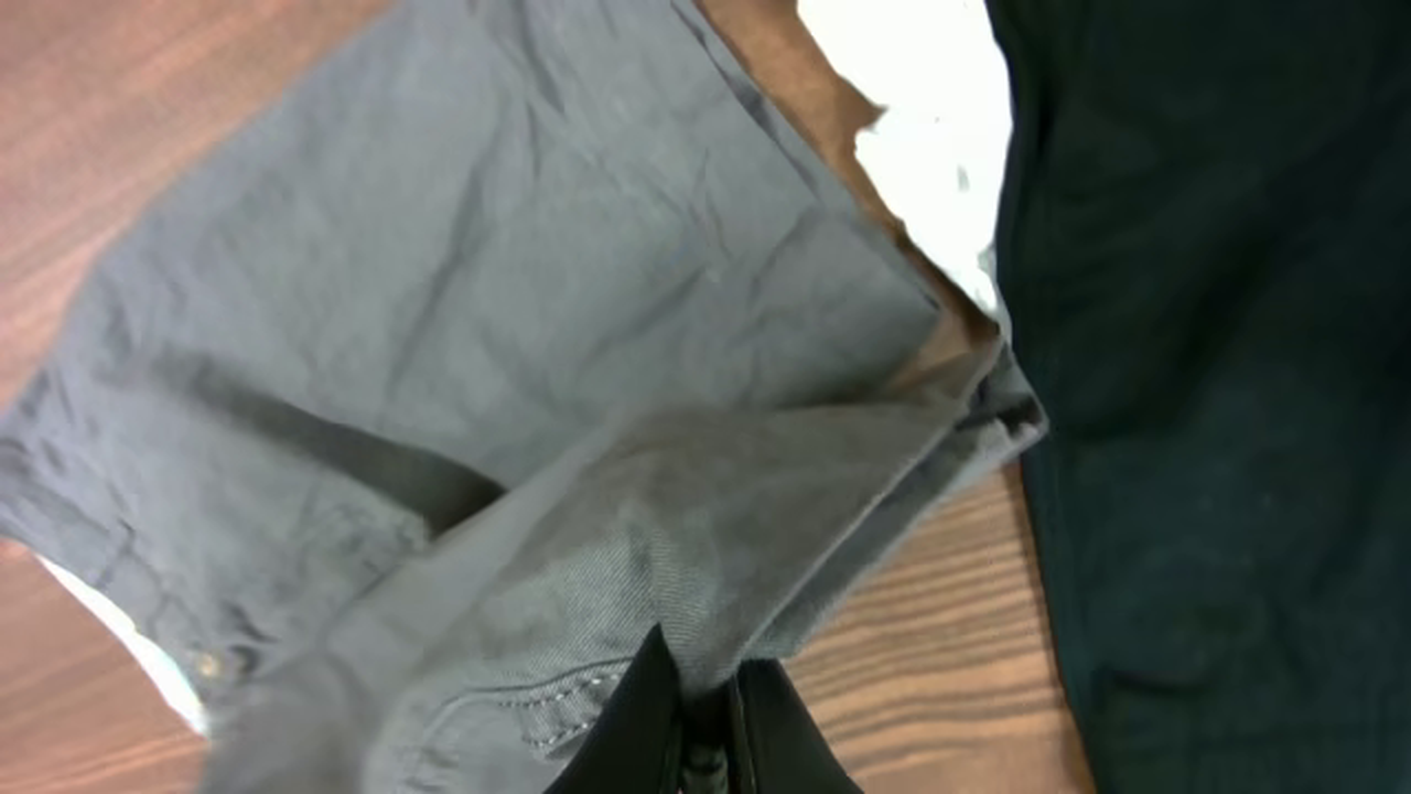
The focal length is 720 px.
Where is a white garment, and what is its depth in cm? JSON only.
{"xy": [913, 51], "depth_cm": 28.3}
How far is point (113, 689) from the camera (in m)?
0.438
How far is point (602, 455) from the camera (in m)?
0.363
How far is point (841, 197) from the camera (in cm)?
32.4
